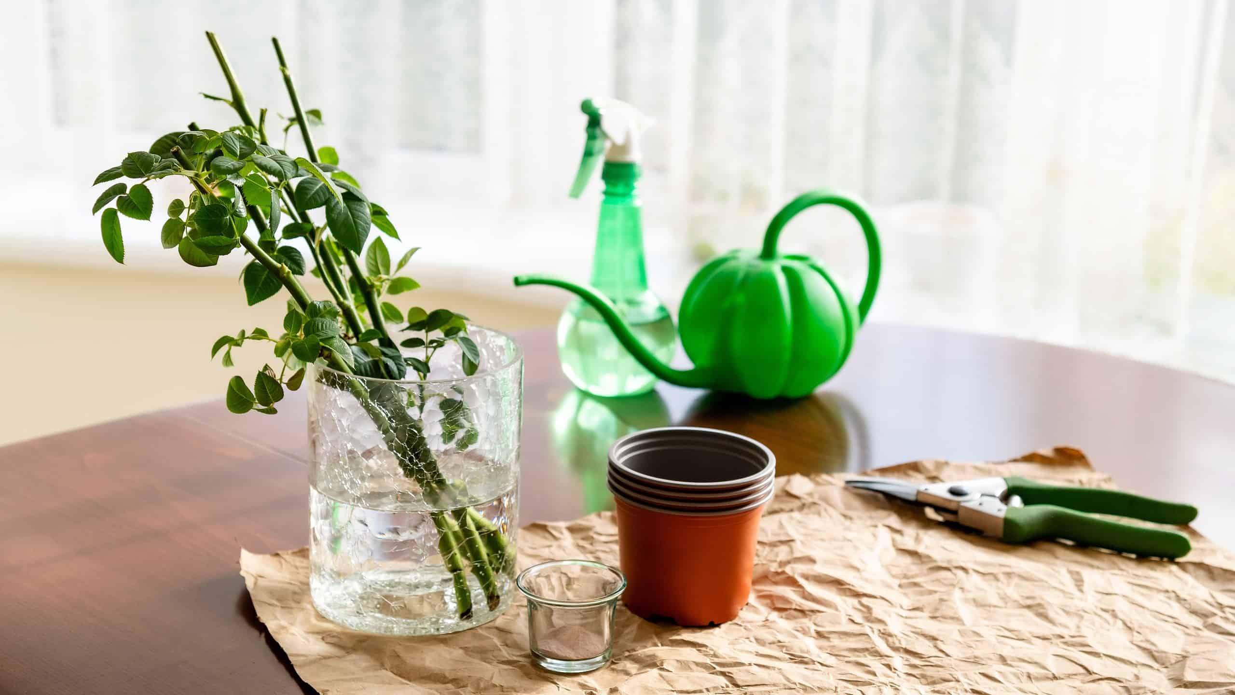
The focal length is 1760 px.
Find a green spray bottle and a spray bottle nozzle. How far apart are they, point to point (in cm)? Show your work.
Green spray bottle: at (614, 262), depth: about 147.4 cm
Spray bottle nozzle: at (611, 131), depth: about 141.0 cm
Offset in the image plane: about 10.2 cm
Depth offset = 147.4 - 141.0 = 6.4 cm
Straight-line distance = sqrt(offset in the image plane^2 + depth offset^2) = sqrt(10.2^2 + 6.4^2) = 12.0 cm
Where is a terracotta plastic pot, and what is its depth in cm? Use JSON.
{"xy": [691, 523], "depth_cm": 105.5}
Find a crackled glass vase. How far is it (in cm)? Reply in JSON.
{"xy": [415, 493], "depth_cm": 104.9}
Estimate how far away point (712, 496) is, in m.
1.050
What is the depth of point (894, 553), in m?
1.175
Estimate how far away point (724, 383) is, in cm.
146.4
